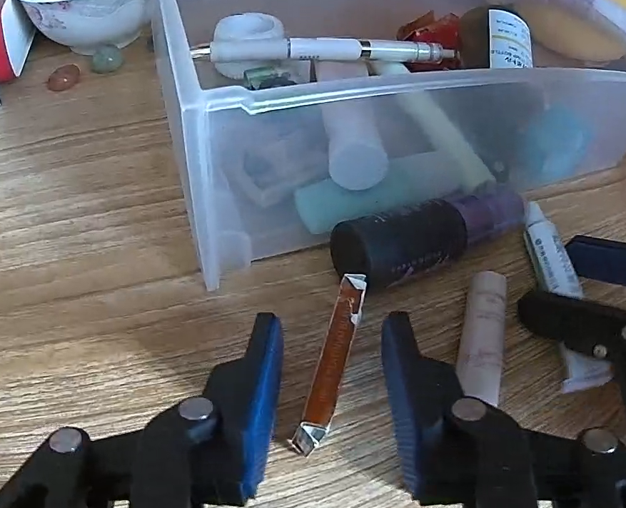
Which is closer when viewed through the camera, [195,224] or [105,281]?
[195,224]

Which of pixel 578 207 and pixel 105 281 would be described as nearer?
pixel 105 281

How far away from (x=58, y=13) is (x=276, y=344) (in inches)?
8.10

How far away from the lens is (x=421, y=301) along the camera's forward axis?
15.7 cm

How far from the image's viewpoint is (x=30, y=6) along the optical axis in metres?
0.173

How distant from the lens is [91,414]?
0.387 feet

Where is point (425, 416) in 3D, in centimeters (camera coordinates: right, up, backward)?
(2.1, -3.2, -7.9)

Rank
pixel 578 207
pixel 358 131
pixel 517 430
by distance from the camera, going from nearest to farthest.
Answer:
pixel 517 430 < pixel 358 131 < pixel 578 207

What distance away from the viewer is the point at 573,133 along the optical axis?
0.548ft

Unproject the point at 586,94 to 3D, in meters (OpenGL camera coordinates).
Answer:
(0.109, 0.062, -0.142)

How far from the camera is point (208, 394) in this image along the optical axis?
3.44 inches

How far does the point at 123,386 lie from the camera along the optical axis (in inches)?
4.94

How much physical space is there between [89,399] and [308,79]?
16.1cm

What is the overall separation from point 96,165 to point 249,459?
0.155 metres

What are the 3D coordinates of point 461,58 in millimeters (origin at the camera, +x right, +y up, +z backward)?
(76, 100, -201)

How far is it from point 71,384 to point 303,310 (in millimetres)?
83

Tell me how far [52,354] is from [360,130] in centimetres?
12.2

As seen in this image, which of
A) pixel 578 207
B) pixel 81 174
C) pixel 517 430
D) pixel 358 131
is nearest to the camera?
pixel 517 430

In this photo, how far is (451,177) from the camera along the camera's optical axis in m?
0.158

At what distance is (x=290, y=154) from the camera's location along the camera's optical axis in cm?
11.3

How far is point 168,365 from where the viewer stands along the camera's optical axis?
0.433 feet

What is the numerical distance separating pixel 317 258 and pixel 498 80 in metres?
0.089

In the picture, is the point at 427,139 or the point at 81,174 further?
the point at 81,174
